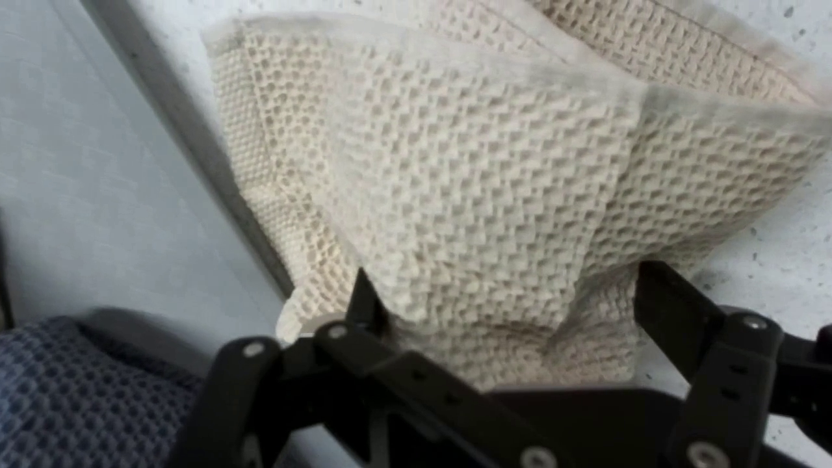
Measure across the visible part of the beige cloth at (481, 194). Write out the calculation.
Actual size ≈ 17.5 cm
Edge pixels: (242, 194), (784, 194)
Size in pixels = 784 − 242 = 542 px
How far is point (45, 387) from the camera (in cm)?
15.8
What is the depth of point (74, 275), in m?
0.21
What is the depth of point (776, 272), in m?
0.18
